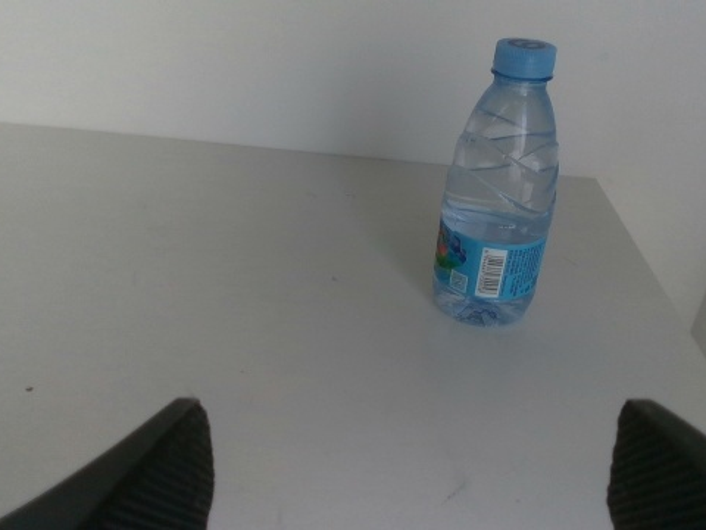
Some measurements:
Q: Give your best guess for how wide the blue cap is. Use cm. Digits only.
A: 3
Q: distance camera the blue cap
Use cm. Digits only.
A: 34
